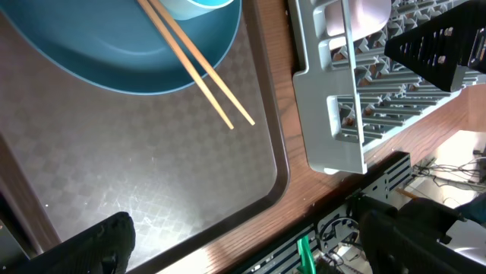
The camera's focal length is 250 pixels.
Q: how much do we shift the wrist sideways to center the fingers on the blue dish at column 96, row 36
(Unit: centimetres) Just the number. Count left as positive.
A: +14.3
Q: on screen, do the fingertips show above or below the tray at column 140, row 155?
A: below
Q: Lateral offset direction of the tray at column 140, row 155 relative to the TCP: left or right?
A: left
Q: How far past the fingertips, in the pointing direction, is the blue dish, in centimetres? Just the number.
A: 18.4
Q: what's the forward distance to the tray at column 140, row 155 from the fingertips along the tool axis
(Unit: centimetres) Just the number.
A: 16.6
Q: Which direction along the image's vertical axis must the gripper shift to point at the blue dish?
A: up
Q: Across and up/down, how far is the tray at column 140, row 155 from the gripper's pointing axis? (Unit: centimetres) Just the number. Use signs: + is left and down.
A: [+11.5, +6.7]
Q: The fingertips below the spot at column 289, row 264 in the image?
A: no
